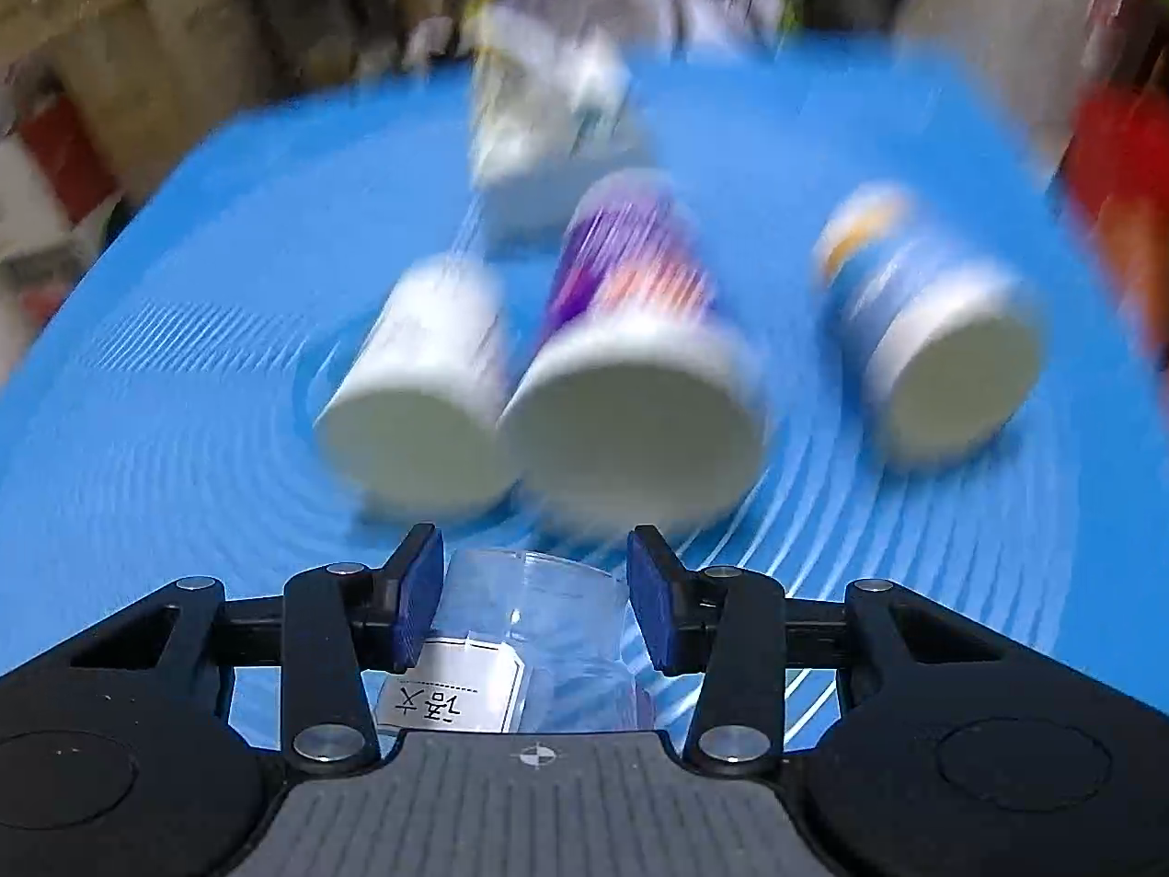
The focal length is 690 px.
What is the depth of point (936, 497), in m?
0.21
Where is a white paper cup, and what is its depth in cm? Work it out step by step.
Position in the image: (408, 426)
Edges: (334, 395), (505, 382)
Apparent span = sqrt((505 - 334)^2 + (395 - 382)^2) = 171 px
Physical span: about 5.5 cm
Distance = focal length * physical span / apparent span = 690 * 5.5 / 171 = 22.2 cm
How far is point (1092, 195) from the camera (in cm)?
70.3
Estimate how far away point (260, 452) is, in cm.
29.0
